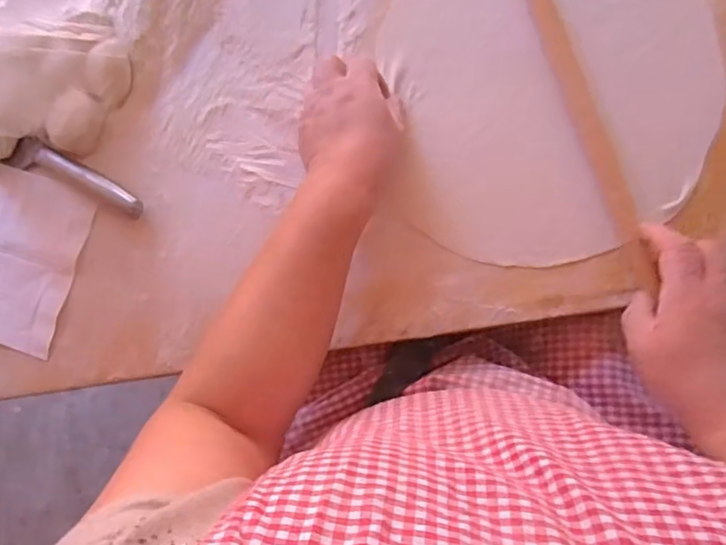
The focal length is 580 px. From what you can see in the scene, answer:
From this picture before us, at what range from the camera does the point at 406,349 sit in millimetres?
490

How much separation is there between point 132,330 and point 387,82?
0.955 feet

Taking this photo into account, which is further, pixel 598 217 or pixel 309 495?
pixel 598 217

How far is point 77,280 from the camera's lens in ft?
1.586

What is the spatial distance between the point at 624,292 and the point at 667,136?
0.389 ft

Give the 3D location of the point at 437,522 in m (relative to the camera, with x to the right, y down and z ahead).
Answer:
(0.029, 0.100, 0.222)

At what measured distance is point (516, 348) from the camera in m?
0.511

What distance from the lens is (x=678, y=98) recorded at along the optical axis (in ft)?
1.510

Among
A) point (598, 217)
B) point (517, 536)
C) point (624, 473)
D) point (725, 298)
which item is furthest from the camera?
point (598, 217)

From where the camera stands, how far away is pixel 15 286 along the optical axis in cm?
48.9

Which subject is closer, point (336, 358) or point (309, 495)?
point (309, 495)

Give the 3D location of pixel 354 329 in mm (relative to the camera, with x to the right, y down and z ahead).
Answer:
(-9, 48, 462)

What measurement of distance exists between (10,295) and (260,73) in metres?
0.292

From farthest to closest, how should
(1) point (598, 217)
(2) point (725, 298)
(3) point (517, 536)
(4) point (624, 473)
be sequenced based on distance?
(1) point (598, 217) > (2) point (725, 298) > (4) point (624, 473) > (3) point (517, 536)

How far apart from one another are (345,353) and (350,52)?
24.5cm

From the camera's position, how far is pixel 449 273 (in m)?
0.465

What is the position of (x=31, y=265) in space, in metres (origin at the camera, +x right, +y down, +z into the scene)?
(-0.293, -0.005, 0.488)

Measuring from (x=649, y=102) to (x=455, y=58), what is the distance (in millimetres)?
148

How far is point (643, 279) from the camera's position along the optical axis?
44.1cm

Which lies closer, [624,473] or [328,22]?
[624,473]

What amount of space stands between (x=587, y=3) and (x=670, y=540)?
396 mm

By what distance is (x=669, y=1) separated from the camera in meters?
0.468

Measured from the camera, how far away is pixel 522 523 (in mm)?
231
